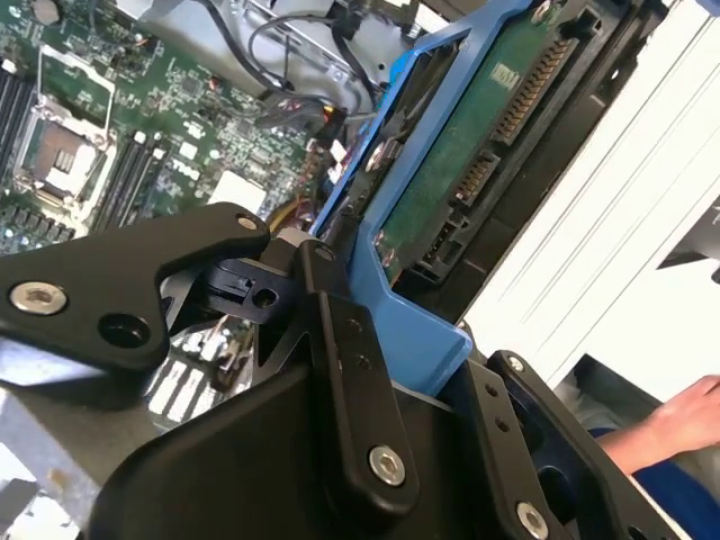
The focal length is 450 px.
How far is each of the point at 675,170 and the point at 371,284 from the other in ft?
1.75

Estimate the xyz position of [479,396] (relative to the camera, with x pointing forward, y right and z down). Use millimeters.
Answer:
(99, 27, 29)

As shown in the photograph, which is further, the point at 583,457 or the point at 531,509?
the point at 583,457

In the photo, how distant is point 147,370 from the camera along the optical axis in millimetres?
65

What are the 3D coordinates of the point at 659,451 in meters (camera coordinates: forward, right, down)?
(0.802, 0.549, 0.334)

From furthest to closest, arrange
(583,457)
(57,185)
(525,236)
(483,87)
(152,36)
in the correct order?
(525,236), (57,185), (152,36), (483,87), (583,457)

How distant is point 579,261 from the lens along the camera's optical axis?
535 mm

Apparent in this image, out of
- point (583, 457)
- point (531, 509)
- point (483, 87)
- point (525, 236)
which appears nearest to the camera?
point (531, 509)

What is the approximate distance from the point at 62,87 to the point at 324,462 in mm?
476

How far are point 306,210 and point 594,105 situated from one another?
31.3 centimetres

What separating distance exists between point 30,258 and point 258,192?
15.27 inches

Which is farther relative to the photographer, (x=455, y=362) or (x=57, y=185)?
(x=57, y=185)

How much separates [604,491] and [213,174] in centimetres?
42.9

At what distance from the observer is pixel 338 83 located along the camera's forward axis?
1.420ft

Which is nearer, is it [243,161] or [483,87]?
[483,87]

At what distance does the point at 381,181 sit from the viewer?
0.517 ft

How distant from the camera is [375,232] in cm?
14.0

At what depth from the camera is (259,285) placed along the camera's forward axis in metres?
0.11

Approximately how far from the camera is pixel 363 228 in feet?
0.48

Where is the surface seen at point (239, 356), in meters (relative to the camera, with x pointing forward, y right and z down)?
(0.483, -0.129, 0.095)

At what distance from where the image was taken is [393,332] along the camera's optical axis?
0.11m

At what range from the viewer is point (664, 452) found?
80.1 cm

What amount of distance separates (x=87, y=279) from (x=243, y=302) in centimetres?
4.1
